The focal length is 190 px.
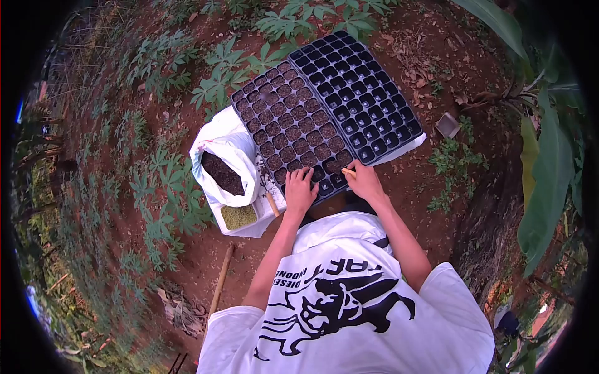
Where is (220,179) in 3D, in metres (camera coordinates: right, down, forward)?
(-0.291, -0.045, 0.624)

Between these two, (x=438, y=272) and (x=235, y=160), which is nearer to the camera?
(x=438, y=272)

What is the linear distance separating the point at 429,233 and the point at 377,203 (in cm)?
148.0

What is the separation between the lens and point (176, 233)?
4.706 ft

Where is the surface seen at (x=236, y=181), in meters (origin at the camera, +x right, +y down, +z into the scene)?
(-0.225, -0.034, 0.609)

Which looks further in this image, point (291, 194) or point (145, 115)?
point (145, 115)

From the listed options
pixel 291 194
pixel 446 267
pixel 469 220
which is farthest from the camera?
pixel 469 220

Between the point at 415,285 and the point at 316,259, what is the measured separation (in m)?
0.249

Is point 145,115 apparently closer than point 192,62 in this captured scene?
No

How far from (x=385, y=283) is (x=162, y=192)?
6.709 ft

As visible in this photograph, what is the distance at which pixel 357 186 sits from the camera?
0.467 meters

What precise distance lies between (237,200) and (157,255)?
129.0 cm

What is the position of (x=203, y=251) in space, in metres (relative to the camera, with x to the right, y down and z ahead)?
(-0.969, 0.579, 1.602)

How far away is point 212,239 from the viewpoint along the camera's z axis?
1588 mm

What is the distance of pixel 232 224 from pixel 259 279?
35.3 cm

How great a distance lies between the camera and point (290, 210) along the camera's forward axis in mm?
518

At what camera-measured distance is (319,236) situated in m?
0.454

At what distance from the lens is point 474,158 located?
0.671m

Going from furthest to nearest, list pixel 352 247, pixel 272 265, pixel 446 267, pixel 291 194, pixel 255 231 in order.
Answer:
pixel 255 231 > pixel 291 194 > pixel 272 265 > pixel 352 247 > pixel 446 267

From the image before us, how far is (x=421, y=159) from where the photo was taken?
1232 mm

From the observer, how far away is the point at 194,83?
4.493 ft

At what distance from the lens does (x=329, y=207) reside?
1378 mm

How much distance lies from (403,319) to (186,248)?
1.921 meters
